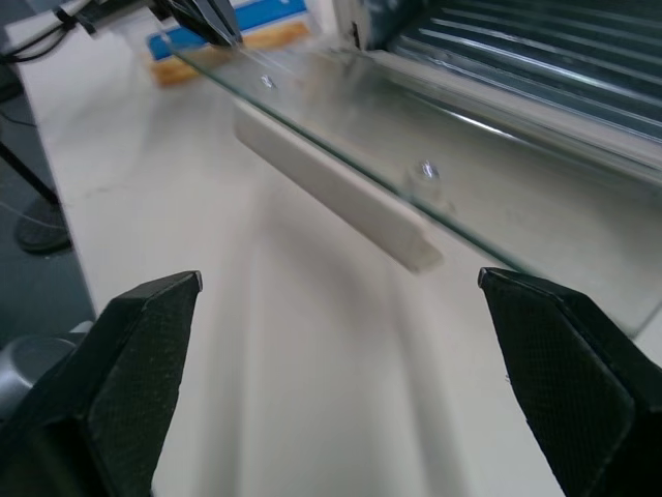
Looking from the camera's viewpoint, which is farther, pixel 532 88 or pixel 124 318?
pixel 532 88

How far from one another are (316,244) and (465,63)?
147mm

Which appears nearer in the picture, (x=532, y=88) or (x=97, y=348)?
(x=97, y=348)

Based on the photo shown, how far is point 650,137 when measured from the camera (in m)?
0.184

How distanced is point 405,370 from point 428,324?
2.3 cm

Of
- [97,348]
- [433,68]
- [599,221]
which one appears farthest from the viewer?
[433,68]

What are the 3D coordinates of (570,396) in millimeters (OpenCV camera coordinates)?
(41, 25, 67)

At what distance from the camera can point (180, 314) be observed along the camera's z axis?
0.088 m

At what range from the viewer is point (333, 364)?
182mm

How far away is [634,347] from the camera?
6.3cm

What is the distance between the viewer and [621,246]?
0.572 ft

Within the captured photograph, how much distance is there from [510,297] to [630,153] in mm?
152

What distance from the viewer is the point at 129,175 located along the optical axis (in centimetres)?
31.8

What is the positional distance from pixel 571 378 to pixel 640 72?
0.218m

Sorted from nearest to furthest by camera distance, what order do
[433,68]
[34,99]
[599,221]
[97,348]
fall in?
[97,348], [599,221], [433,68], [34,99]

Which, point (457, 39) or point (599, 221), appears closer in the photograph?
point (599, 221)

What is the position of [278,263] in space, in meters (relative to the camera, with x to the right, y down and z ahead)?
(-0.025, 0.009, 0.226)

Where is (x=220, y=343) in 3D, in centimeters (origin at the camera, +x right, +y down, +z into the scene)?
(-5.1, 4.8, 20.2)

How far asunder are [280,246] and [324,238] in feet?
0.084

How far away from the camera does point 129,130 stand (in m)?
0.362

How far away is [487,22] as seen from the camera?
27.1 centimetres

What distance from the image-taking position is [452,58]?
257mm
